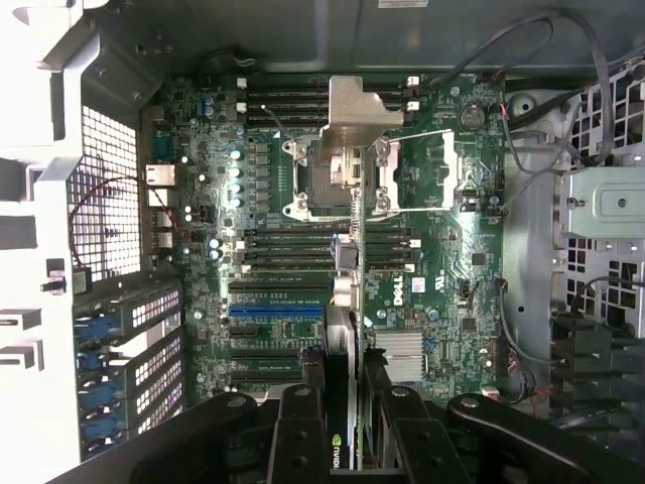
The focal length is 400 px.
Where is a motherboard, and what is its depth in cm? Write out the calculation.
Location: (263, 206)
Endpoints: (154, 239), (501, 237)
Apparent size = √((501 − 154)² + (239 − 237)²) = 347 px
True size ≈ 30.1 cm
Distance from the camera = focal length × true size / apparent size = 400 × 30.1 / 347 = 34.7 cm
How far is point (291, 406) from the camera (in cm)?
10.1
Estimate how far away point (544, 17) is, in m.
0.245
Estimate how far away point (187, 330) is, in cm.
35.8
